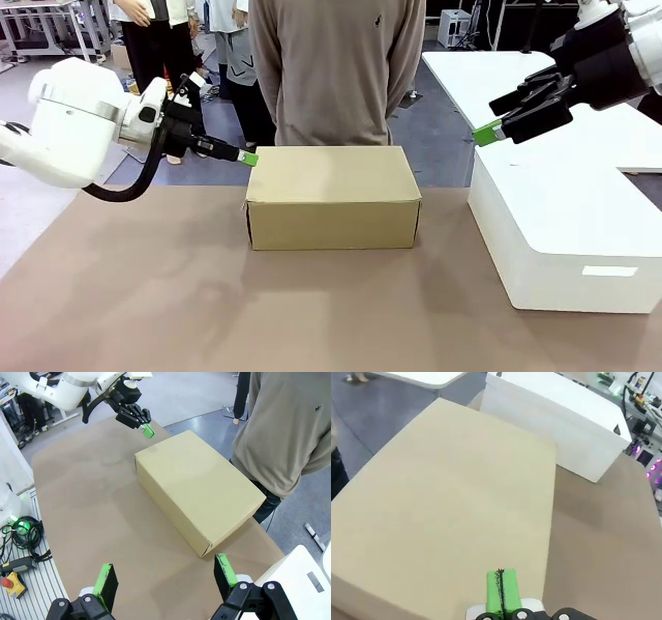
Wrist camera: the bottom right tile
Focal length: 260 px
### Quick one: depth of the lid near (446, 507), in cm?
Around 25.4cm.

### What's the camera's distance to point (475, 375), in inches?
Roughly 120.5in from the viewpoint.

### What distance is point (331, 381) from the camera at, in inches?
Somewhere near 85.6in.

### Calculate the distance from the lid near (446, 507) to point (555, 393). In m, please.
About 0.610m.

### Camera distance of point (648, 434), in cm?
It's 226.4cm away.

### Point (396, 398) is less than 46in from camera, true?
Nope

